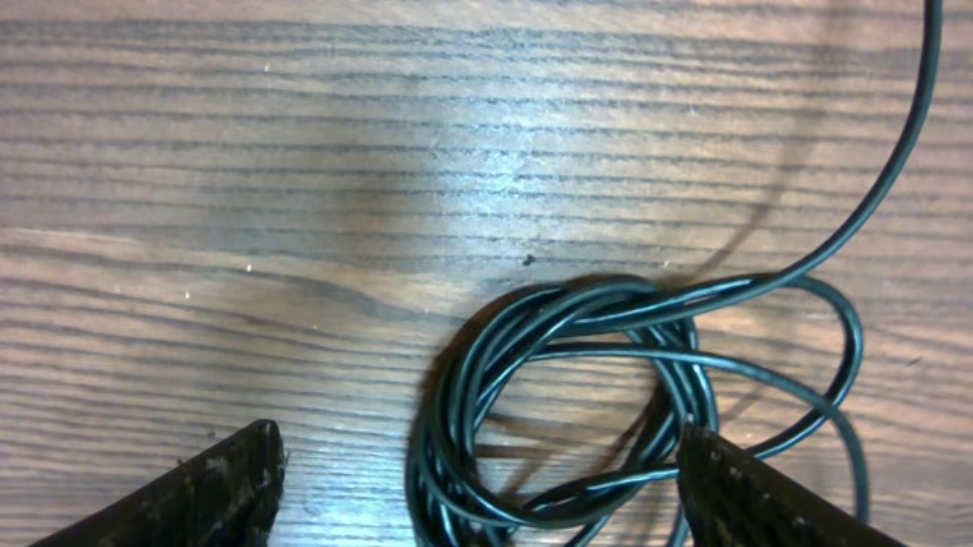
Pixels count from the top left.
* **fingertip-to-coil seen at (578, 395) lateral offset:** Right 32 millimetres.
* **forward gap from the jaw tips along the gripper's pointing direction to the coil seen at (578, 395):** 65 millimetres.
